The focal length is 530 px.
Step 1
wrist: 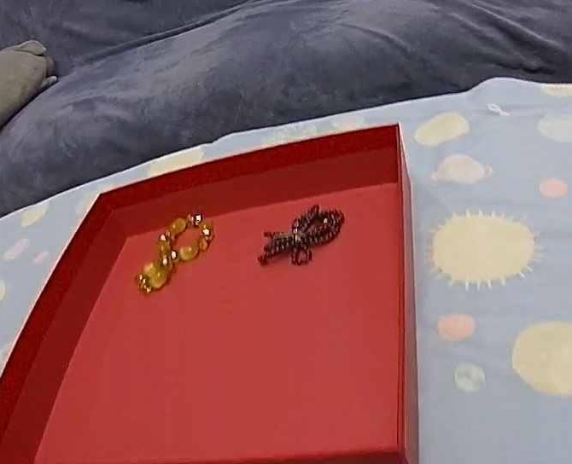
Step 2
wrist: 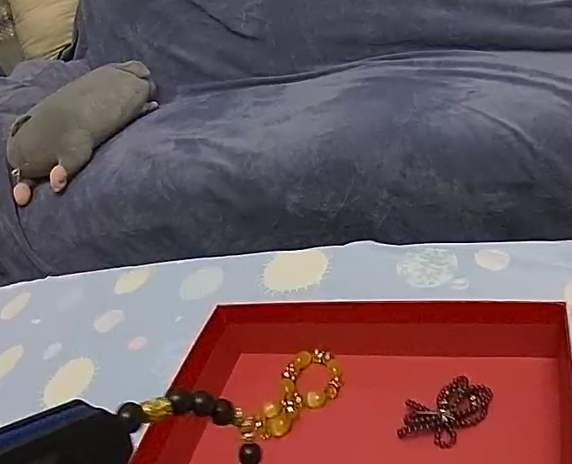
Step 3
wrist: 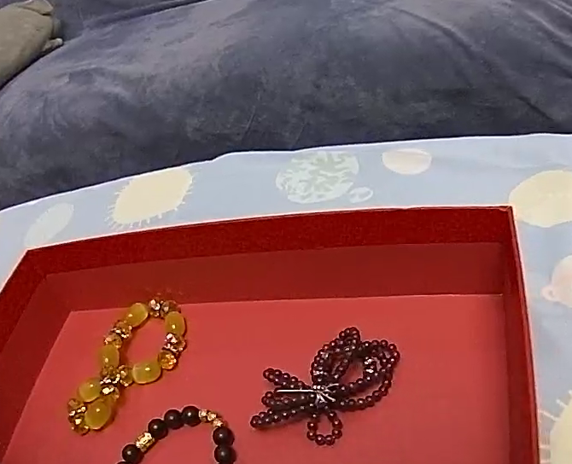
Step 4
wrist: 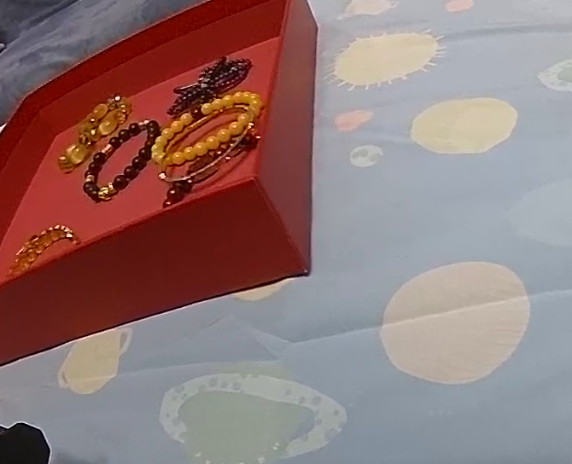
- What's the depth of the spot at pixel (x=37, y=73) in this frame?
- Close to 95.8 centimetres.
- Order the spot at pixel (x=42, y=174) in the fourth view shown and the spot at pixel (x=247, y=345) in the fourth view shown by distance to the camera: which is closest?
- That's the spot at pixel (x=247, y=345) in the fourth view shown.
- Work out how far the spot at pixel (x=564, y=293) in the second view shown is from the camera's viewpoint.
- I'd estimate 35.2 centimetres.
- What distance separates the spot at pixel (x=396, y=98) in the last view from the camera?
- I'd estimate 26.4 centimetres.
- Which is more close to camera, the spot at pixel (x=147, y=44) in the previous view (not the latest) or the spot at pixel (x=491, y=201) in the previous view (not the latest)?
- Pretty sure it's the spot at pixel (x=491, y=201) in the previous view (not the latest).
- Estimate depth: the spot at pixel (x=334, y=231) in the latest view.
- 21.2 centimetres from the camera.
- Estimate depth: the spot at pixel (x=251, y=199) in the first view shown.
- That's 40.4 centimetres.
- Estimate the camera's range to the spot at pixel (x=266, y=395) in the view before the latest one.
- Depth: 20.1 centimetres.
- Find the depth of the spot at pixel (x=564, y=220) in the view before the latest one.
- 23.9 centimetres.
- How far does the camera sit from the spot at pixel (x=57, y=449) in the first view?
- Depth: 28.8 centimetres.
